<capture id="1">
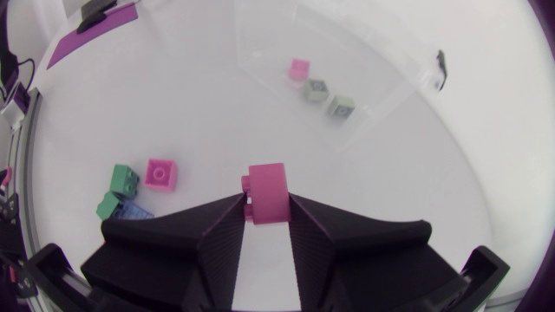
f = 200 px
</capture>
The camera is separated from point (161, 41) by 34 centimeters.
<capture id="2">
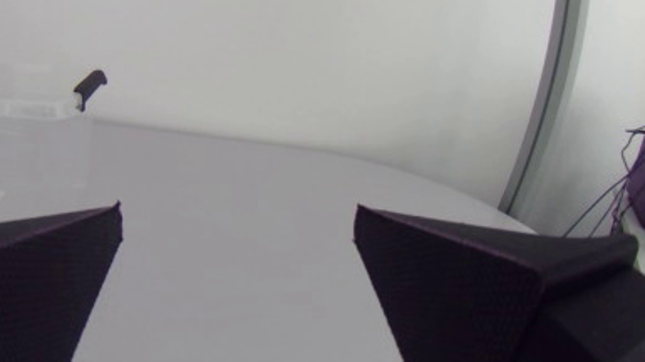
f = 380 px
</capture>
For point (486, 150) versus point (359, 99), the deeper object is point (486, 150).
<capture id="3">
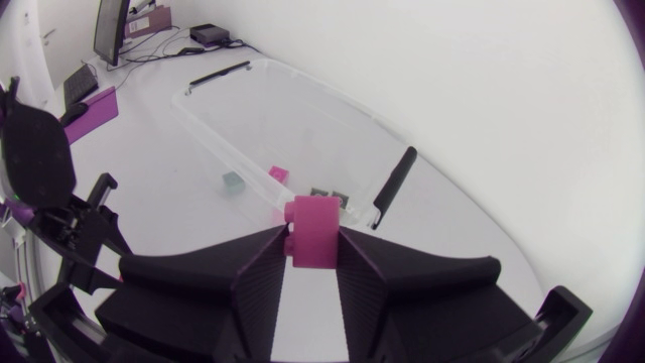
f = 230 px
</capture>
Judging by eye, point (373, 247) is 7 centimeters from the camera.
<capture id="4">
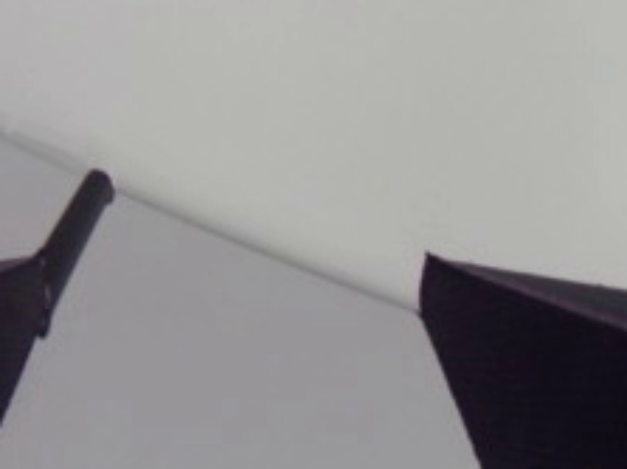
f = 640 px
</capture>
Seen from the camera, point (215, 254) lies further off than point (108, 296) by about 11 centimeters.
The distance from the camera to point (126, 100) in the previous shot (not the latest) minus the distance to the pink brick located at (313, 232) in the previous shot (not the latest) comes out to 41 centimeters.
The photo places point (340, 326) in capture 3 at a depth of 26 centimeters.
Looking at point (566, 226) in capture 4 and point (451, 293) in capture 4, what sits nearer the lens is point (451, 293) in capture 4.
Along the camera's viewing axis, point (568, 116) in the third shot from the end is 92 centimeters out.
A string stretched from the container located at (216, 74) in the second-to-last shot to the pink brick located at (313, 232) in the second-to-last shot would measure 29 centimeters.
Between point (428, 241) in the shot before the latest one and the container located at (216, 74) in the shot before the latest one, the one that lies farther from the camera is point (428, 241) in the shot before the latest one.
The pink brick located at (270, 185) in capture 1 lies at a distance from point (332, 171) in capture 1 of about 17 centimeters.
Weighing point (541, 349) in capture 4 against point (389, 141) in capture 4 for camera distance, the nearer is point (541, 349) in capture 4.
